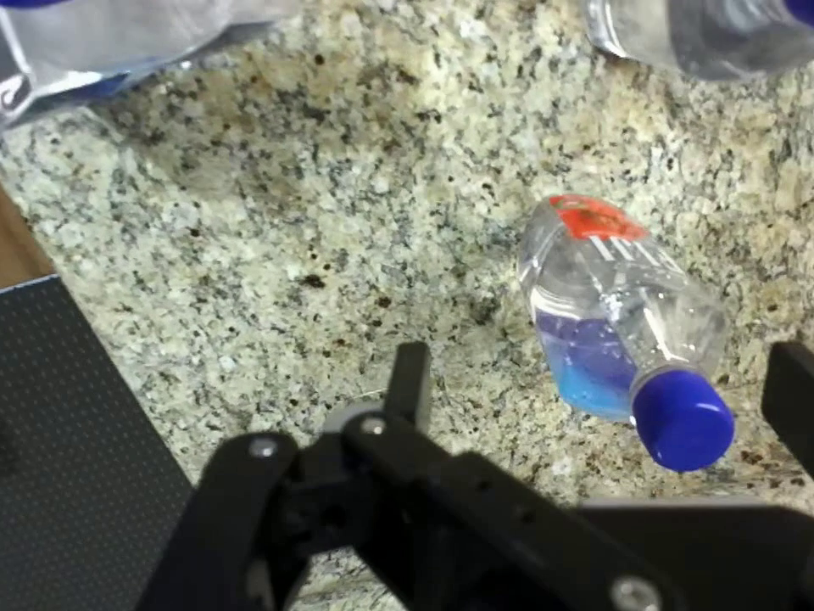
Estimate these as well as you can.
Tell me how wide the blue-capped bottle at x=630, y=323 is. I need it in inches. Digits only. 2.8
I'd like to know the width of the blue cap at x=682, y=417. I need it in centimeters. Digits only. 2.9
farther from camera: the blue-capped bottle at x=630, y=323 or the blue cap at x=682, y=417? blue-capped bottle
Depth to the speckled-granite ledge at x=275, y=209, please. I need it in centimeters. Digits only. 33.8
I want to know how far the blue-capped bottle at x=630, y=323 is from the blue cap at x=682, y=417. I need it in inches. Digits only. 2.0
